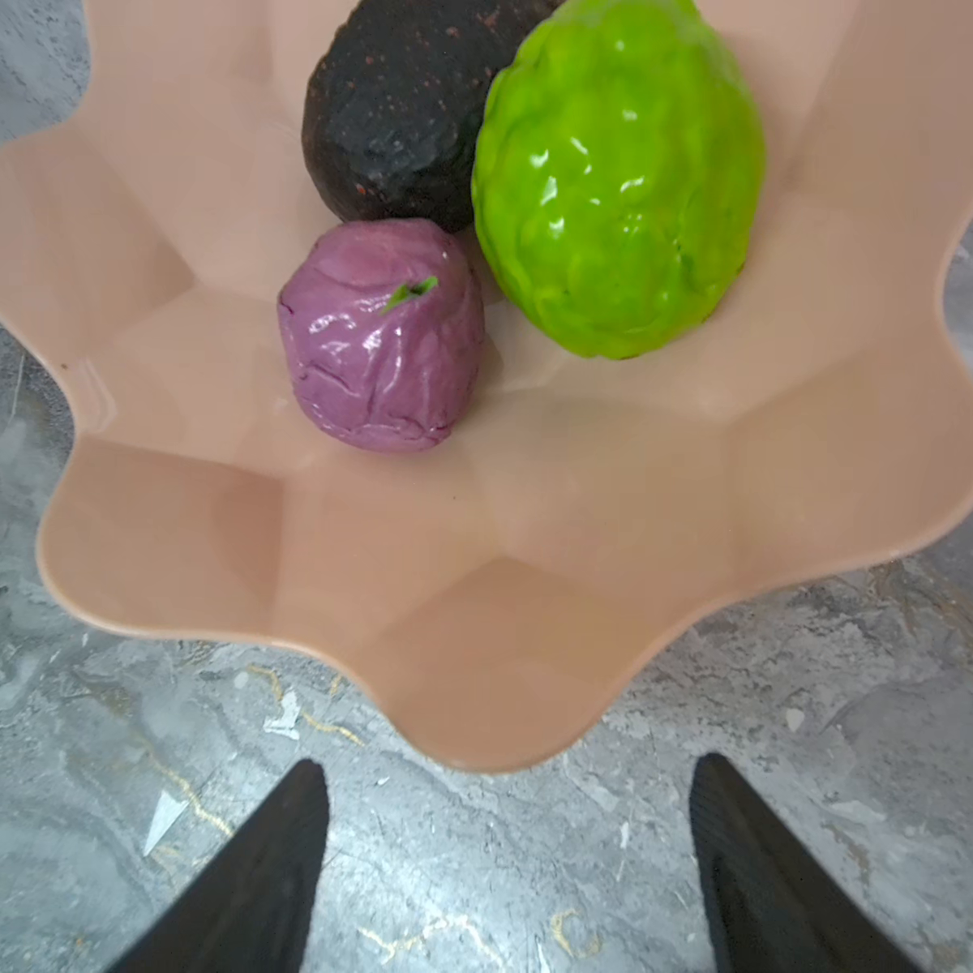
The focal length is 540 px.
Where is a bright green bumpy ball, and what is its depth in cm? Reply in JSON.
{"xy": [619, 147], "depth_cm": 10.9}
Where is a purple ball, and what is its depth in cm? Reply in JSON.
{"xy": [382, 298], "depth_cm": 12.6}
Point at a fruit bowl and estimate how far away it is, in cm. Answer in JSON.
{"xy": [490, 572], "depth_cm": 14.2}
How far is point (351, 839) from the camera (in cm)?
16.6
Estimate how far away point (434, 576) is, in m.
0.140
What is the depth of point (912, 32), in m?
0.128
